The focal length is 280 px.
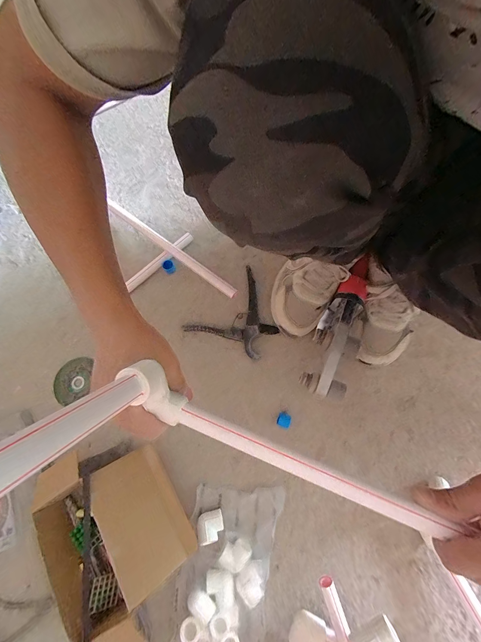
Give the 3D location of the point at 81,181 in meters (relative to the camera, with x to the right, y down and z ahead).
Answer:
(-0.146, -0.128, 0.256)

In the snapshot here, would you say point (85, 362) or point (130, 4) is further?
point (85, 362)

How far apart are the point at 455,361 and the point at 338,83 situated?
0.582 metres

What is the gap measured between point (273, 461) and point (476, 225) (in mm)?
294

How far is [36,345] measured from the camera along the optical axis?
546mm

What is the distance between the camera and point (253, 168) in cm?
13.3

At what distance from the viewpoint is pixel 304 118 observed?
0.117 m

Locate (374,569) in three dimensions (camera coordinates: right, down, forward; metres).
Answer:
(0.218, 0.402, 0.451)

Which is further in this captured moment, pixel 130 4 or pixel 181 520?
pixel 181 520

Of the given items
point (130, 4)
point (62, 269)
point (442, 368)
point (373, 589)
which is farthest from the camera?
point (442, 368)

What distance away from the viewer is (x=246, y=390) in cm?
53.1

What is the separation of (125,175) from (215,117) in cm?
65.0

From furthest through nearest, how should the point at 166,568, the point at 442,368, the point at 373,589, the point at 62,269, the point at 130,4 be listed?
the point at 442,368 → the point at 373,589 → the point at 166,568 → the point at 62,269 → the point at 130,4

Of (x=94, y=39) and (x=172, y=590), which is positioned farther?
(x=172, y=590)

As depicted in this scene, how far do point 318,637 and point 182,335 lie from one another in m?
0.502

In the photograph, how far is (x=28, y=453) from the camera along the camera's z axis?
12.2 centimetres

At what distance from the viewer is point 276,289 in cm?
53.4

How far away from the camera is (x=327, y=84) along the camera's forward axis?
0.111 meters

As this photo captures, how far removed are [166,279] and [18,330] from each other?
0.312 meters

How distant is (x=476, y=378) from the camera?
52.0cm

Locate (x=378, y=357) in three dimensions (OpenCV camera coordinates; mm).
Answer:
(245, 64, 496)

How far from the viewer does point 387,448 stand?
0.491 meters

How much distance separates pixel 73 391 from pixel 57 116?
1.482ft
